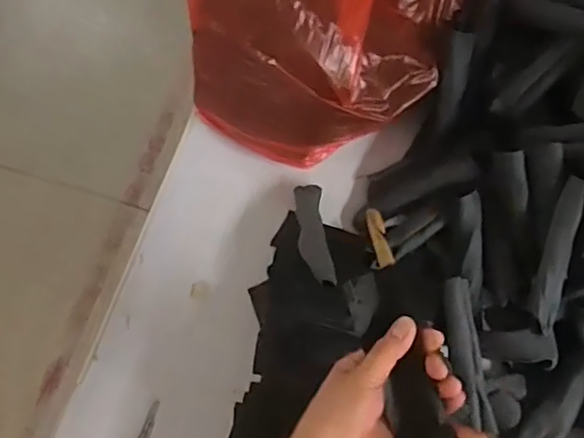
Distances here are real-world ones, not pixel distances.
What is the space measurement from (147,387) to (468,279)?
0.362 meters

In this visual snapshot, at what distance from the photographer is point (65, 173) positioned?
1826 millimetres

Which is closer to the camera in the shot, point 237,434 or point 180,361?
point 237,434

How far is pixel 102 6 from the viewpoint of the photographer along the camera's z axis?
69.39 inches

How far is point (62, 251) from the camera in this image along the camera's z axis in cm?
183.1

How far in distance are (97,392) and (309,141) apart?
14.17 inches

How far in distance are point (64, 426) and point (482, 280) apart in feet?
1.520

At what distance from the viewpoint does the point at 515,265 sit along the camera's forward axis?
0.590m

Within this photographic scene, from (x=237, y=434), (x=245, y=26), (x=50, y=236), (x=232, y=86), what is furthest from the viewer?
(x=50, y=236)

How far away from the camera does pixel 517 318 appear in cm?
58.3

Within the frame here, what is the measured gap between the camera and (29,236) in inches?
71.58

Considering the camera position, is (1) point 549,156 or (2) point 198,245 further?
(2) point 198,245

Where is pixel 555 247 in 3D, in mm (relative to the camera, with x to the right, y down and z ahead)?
(254, 27, 556)

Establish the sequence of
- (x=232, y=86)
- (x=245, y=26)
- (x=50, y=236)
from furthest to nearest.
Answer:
(x=50, y=236), (x=232, y=86), (x=245, y=26)

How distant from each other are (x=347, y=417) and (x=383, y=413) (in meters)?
0.039

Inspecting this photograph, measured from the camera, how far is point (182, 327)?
0.659m

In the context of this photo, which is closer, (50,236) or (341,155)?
(341,155)

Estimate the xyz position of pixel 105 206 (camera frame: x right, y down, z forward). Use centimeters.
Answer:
(-57.6, -3.8, 185.9)

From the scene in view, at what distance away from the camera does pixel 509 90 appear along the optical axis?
595 mm

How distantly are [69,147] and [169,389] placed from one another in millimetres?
1367

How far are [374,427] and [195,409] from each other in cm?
26.4

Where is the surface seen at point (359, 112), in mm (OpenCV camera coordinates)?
(74, -113, 628)

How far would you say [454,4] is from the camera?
62.5cm
